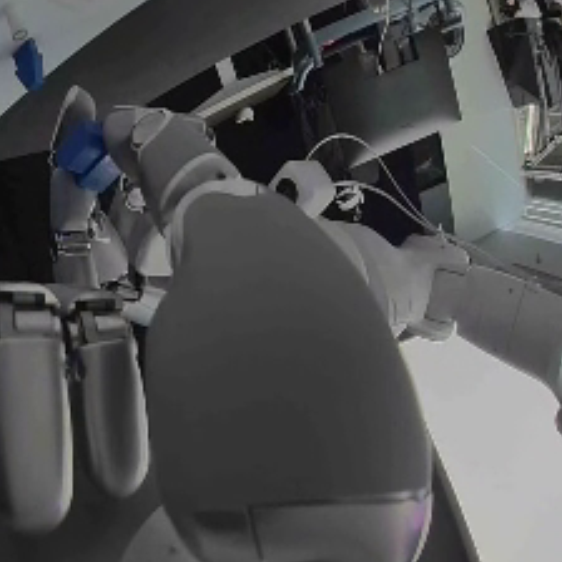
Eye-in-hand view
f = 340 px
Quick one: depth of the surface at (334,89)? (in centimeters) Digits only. 140.5
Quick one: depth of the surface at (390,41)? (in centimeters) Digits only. 136.8
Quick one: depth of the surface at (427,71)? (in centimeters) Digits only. 137.5
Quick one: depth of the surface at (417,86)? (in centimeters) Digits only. 139.0
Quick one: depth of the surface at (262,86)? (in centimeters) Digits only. 152.7
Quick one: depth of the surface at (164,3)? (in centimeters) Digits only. 23.5
